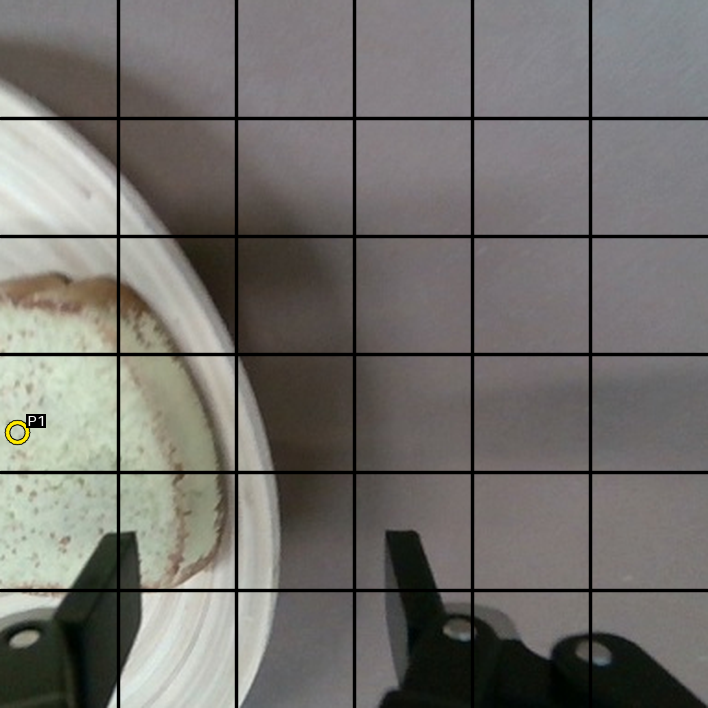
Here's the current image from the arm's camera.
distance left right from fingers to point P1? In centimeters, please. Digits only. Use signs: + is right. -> -7.6
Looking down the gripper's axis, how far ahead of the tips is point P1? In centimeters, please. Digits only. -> 5.5
